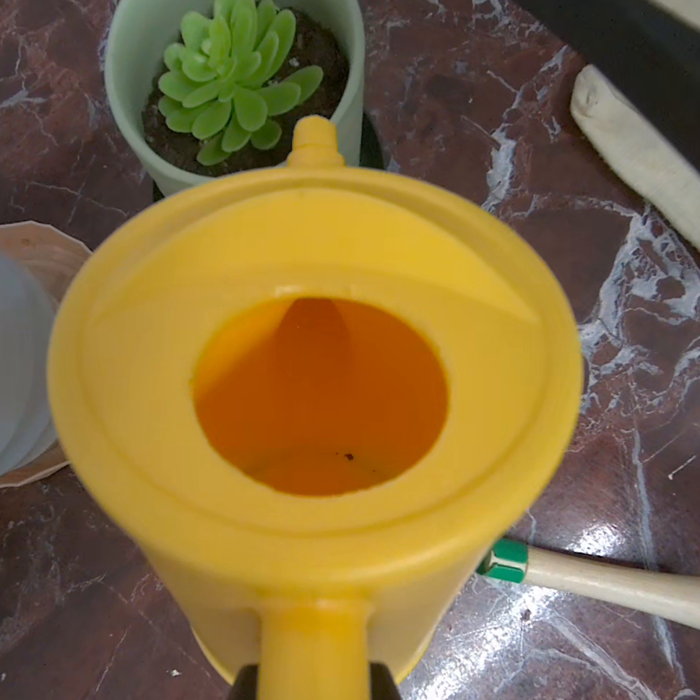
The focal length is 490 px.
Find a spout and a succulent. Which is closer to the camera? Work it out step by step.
Spout: at (312, 141), depth ≈ 10.6 cm
Succulent: at (221, 102), depth ≈ 19.4 cm
Depths: 10.6 < 19.4
Closer: spout
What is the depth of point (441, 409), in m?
0.081
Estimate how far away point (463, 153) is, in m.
0.275
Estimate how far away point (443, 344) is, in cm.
8.3
